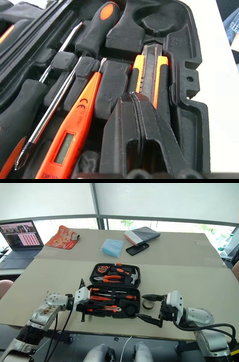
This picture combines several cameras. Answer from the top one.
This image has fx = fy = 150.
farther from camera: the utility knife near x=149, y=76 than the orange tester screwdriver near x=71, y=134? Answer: yes
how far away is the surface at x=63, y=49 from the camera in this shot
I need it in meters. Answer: 0.14 m
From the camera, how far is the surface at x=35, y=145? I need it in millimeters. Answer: 92 mm
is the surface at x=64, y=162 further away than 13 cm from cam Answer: no
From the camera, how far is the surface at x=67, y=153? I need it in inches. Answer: 3 in
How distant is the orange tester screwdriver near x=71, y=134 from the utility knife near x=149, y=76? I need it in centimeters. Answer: 7 cm
